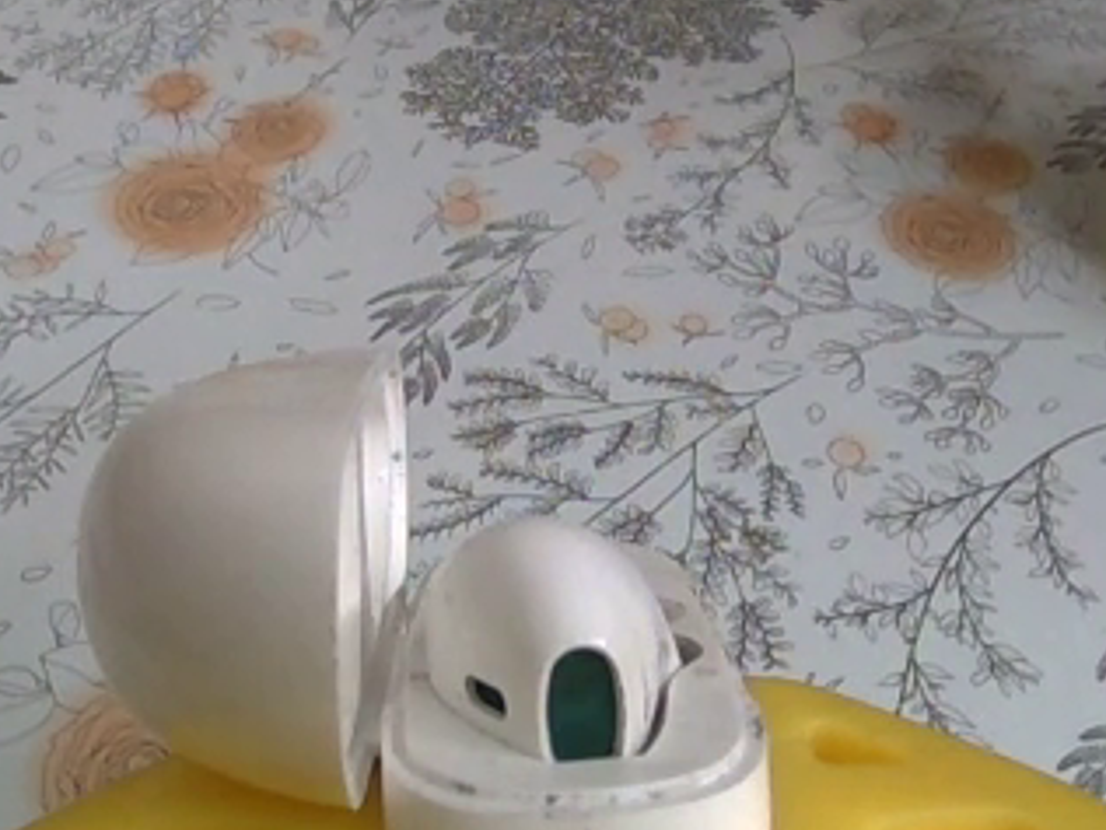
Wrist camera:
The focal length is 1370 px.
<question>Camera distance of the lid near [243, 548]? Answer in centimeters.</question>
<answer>Approx. 6.5 centimeters.</answer>
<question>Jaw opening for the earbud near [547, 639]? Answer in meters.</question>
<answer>Approx. 0.013 meters.</answer>
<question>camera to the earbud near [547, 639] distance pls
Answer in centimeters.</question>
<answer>Approx. 6.7 centimeters.</answer>
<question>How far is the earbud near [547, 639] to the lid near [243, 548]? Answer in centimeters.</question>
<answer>Approx. 1.5 centimeters.</answer>
